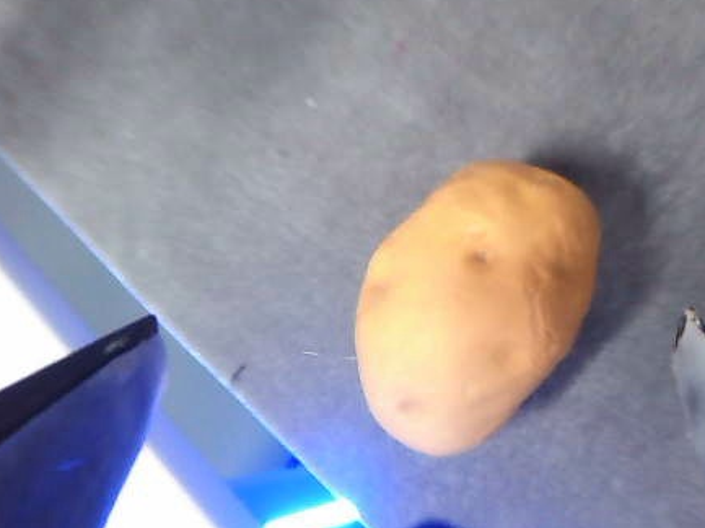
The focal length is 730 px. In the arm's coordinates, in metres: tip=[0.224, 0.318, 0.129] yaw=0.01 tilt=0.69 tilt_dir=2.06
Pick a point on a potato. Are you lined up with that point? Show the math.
Potato: at (477, 303)
Where the gripper would land if lowered straight down: (508, 346)
Gap right in the picture ≈ -0.008 m
Gap up in the picture ≈ 0.011 m
Picture right, in the arm's axes = (cos(yaw), sin(yaw)) = (cos(0.01), sin(0.01)) = (1.000, 0.010)
Picture up, in the arm's axes = (-sin(yaw), cos(yaw)) = (-0.010, 1.000)
Move = gap right · picture right + gap up · picture up = -0.008 · (1.000, 0.010) + 0.011 · (-0.010, 1.000) = (-0.008, 0.011) m
New position = tip + move = (0.224, 0.318) + (-0.008, 0.011) = (0.216, 0.329) m
Distance to move = √((-0.008)² + 0.011²) = 0.014 m
Lined up (within 0.02 m)? 0.014 < 0.02, so yes
